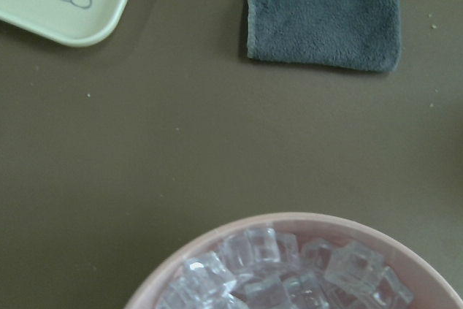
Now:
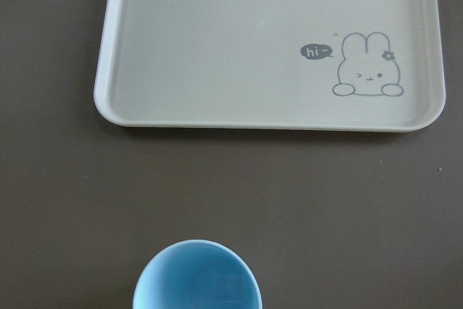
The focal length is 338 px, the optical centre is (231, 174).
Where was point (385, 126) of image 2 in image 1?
[48, 34]
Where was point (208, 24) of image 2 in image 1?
out of view
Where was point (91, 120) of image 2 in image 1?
out of view
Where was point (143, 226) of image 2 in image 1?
out of view
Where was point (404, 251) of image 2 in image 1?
[16, 161]
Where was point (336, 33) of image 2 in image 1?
out of view
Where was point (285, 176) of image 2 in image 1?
out of view
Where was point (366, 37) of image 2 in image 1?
out of view
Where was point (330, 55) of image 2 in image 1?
out of view
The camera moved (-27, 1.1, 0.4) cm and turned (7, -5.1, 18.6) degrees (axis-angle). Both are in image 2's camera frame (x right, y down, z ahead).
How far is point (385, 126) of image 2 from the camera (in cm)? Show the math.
Match in image 1: (48, 34)
Lens distortion: small
With the camera's turn undone = (48, 34) rotated by (-7, 5.1, -18.6) degrees = (64, 140)
Shift in x = 64 − 385 = -321 px
Pixels from centre = 64 − 231 = -167 px
Depth = (focal length × move right − pixels from centre × move ahead) ÷ shift = (338 × (-27) − (-167) × 0.4) ÷ (-321) = (-9126 − (-66.8)) ÷ (-321) = -9059.2 ÷ (-321) = 28.2 cm
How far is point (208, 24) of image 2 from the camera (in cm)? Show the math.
Match in image 1: out of view, so can't triangulate
Depth ≈ 32.9 cm
